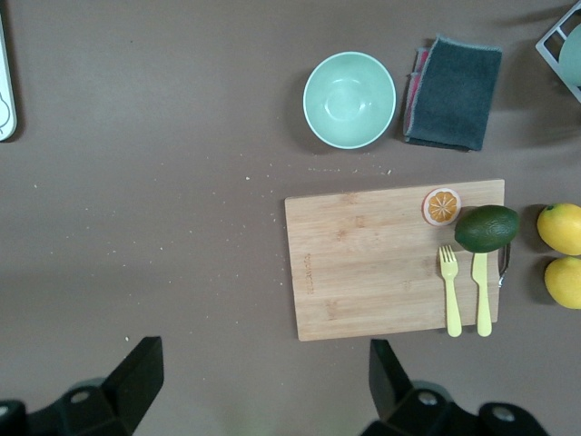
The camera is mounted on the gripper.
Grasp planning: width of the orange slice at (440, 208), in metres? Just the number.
0.057
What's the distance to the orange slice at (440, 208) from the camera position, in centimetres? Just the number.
52.4
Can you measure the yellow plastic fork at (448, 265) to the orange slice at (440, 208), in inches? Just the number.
3.5
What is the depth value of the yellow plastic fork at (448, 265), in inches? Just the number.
21.1
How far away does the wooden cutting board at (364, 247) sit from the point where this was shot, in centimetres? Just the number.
54.0
